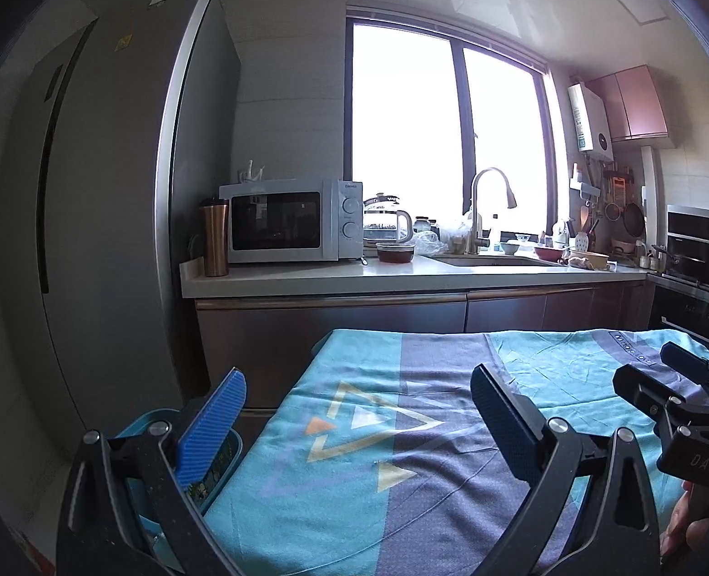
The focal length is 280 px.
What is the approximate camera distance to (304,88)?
3.349 ft

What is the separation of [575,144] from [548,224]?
0.632 metres

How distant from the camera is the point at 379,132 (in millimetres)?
1254

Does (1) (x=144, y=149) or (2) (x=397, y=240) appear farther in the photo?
(2) (x=397, y=240)

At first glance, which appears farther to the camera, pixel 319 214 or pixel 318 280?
pixel 319 214

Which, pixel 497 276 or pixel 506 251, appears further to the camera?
pixel 506 251

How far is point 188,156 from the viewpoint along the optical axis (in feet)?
1.990

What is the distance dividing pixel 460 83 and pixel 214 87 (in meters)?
1.314

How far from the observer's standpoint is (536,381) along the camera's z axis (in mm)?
331

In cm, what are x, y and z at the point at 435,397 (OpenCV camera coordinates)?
(10.0, 13.7, 32.1)

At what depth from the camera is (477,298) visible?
73.3 centimetres

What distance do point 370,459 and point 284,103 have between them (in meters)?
1.303

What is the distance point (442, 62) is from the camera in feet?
3.887

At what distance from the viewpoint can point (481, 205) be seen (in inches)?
50.47

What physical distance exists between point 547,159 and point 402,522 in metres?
2.090

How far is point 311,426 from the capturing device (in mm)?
269

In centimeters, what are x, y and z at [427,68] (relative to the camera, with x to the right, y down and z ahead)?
(40.7, -123.8, 119.0)
